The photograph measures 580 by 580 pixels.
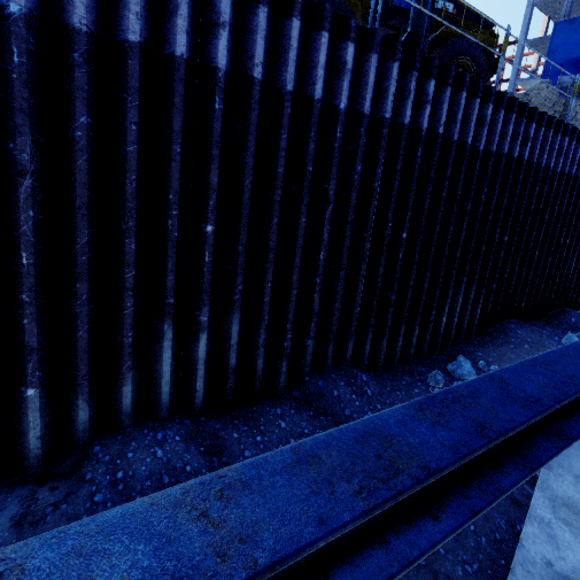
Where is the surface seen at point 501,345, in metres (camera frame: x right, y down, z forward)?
(5.65, 1.45, 9.62)

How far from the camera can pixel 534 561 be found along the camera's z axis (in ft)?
11.9

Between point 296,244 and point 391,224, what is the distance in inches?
84.2

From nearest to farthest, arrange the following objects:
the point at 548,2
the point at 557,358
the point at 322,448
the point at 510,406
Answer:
the point at 322,448 < the point at 510,406 < the point at 557,358 < the point at 548,2

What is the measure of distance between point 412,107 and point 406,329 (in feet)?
15.3

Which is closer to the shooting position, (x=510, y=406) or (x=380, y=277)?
(x=510, y=406)

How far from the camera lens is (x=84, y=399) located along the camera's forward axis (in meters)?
4.91

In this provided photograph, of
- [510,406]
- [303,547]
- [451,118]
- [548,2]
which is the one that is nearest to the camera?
[303,547]

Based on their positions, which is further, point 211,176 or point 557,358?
point 211,176

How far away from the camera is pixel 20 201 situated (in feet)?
12.8

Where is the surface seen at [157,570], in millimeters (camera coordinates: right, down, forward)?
(-287, 612, 871)

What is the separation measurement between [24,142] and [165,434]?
3951mm

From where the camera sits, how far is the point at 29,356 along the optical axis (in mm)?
4434

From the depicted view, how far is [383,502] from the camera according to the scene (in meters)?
1.09

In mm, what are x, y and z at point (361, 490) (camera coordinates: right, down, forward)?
(215, 593, 1126)

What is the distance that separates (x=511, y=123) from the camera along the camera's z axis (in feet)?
26.1

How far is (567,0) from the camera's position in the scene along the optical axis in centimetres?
3339

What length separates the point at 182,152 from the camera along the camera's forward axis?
4.57 m

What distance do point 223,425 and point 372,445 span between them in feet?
16.4

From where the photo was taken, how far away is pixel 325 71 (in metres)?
5.28

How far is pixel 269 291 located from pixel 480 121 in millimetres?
5976

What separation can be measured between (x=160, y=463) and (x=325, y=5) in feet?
21.7

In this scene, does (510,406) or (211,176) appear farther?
(211,176)
